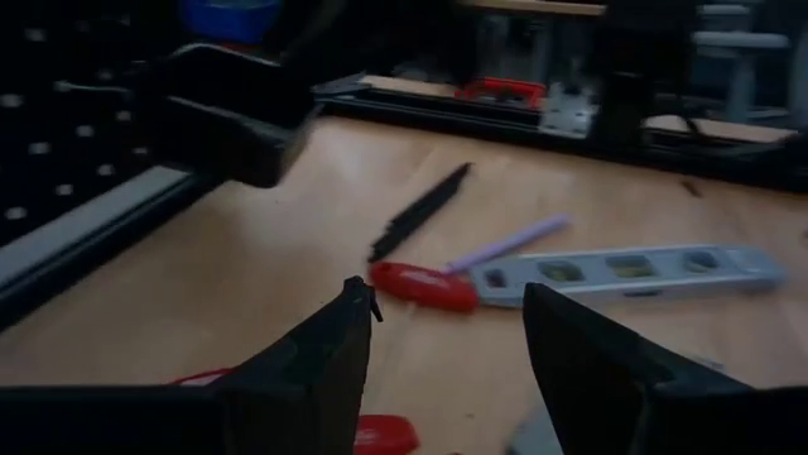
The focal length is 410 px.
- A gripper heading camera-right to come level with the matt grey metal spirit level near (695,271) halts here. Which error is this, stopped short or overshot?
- stopped short
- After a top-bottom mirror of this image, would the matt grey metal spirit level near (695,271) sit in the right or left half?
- right
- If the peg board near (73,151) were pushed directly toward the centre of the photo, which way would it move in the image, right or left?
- right
